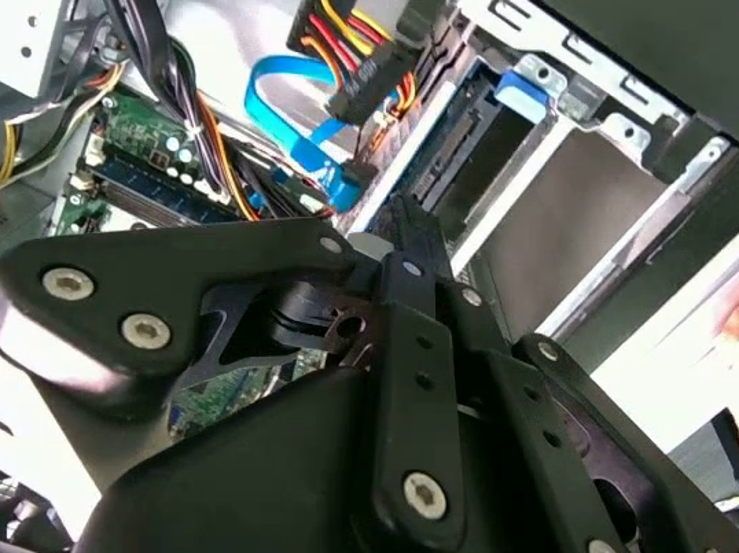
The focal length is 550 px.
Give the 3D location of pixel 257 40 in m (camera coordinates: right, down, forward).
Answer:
(-0.065, -0.137, 0.313)

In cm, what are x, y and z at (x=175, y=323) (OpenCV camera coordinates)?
(-2.8, 0.7, 7.7)

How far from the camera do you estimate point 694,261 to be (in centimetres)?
18.1

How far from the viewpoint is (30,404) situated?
0.070 m

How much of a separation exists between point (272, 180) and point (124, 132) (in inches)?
4.24

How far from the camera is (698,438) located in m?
1.614

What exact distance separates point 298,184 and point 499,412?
22.8 centimetres

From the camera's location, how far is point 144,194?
31.9cm

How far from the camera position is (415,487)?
67 millimetres

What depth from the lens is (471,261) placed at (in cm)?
34.5

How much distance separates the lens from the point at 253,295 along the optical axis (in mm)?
103

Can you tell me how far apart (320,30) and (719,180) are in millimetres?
131

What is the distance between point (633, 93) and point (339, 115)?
0.088 m

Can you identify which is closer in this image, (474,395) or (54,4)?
(474,395)

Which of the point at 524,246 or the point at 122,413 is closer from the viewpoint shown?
the point at 122,413

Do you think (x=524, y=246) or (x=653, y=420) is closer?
(x=524, y=246)

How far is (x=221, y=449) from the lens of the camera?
67mm
